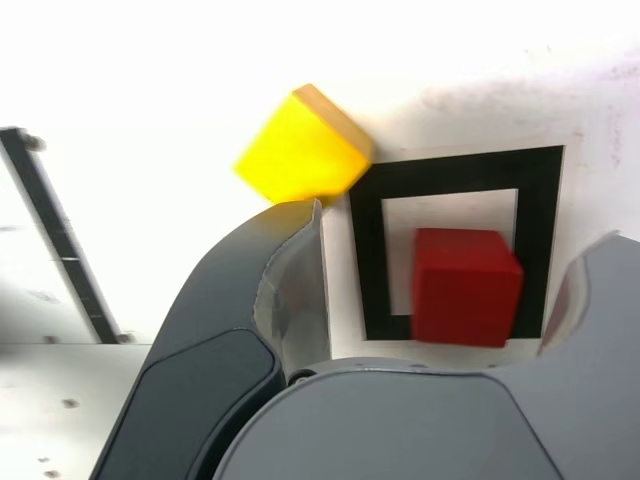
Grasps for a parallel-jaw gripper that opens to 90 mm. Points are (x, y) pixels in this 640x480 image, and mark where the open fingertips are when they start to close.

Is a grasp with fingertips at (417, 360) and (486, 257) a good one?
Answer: No

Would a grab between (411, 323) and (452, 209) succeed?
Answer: Yes

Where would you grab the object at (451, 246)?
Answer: [[374, 253], [537, 285]]

